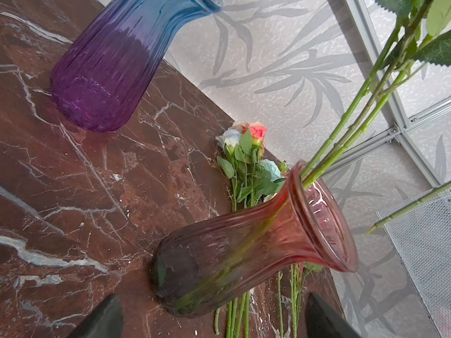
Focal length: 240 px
Suppose someone at the camera is told the purple vase at pixel (101, 76) is leftward of the red vase at pixel (215, 258). Were they told the truth? -> yes
In a left-right flipped copy of this picture, which side would the purple vase at pixel (101, 76) be on relative to the red vase at pixel (215, 258), right or left? -> right
If paint floods the photo upward from the bottom, does the purple vase at pixel (101, 76) stay clear of it longer than the red vase at pixel (215, 258)? -> yes
